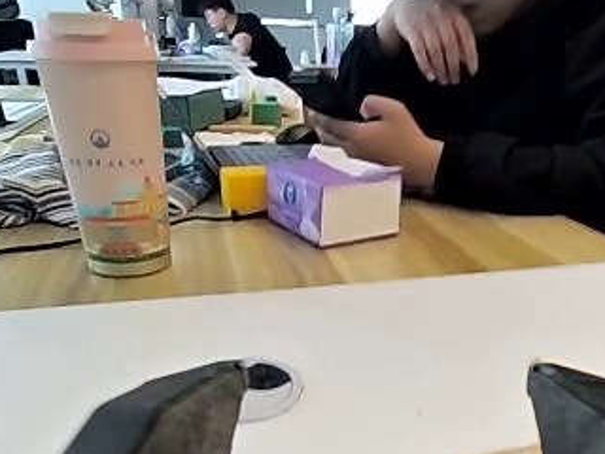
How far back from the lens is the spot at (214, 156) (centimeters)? 69.0 centimeters
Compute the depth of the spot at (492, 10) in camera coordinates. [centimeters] 72.9 centimeters
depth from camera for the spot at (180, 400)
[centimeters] 7.7 centimeters
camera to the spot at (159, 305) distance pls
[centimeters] 38.0 centimeters
